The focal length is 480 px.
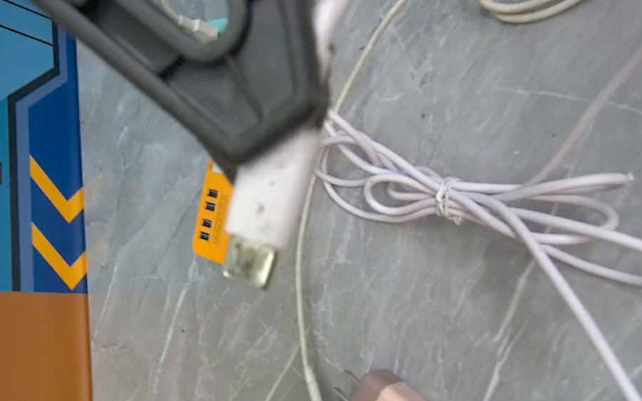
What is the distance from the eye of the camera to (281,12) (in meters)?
0.07

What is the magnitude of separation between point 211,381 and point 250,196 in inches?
13.65

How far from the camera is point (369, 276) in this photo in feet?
1.02

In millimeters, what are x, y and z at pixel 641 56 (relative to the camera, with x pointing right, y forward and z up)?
(129, 253, 53)

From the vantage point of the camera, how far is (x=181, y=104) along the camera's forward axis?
0.219ft

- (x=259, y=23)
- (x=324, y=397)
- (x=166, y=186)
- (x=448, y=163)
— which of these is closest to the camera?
(x=259, y=23)

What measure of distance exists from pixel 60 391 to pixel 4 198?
227 millimetres

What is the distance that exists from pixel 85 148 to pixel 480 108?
1.535ft

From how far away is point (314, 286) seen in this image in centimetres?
33.5

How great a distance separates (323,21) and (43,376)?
563mm

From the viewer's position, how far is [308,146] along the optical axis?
72 millimetres

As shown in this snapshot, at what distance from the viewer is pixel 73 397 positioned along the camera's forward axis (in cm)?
50.6

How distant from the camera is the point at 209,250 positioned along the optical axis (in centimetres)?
35.8

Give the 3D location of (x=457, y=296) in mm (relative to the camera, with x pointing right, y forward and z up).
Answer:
(70, 279, -51)

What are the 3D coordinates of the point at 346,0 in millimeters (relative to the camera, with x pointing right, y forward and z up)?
(2, 72, 25)

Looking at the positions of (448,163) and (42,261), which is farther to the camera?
(42,261)

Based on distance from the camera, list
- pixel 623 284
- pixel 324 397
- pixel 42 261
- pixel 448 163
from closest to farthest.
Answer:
pixel 623 284 < pixel 448 163 < pixel 324 397 < pixel 42 261

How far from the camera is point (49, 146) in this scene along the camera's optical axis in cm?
58.2

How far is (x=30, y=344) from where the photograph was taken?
0.48 meters

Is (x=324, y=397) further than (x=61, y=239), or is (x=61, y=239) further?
(x=61, y=239)

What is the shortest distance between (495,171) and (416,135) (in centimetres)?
5.0

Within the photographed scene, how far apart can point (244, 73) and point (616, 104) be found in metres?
0.23

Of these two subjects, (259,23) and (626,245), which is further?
(626,245)
